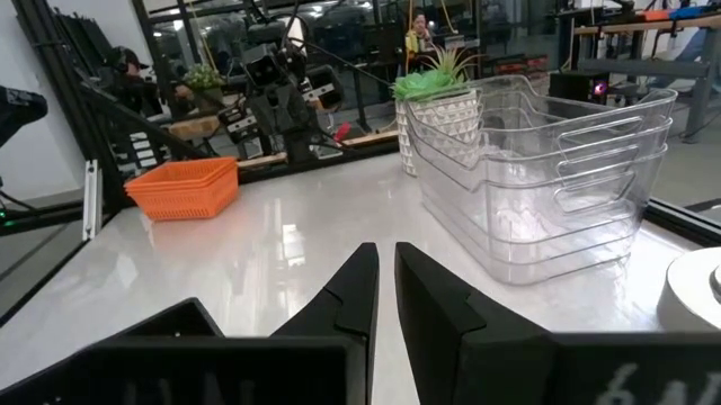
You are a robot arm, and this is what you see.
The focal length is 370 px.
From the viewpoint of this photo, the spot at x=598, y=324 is 27 centimetres away.
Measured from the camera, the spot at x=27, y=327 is 39 centimetres away.
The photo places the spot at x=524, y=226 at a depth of 30 centimetres.
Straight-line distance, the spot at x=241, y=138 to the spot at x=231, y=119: 3 centimetres.
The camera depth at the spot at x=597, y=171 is 28 centimetres.
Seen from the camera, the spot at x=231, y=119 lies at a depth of 55 centimetres.
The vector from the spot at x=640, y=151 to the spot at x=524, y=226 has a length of 10 centimetres.
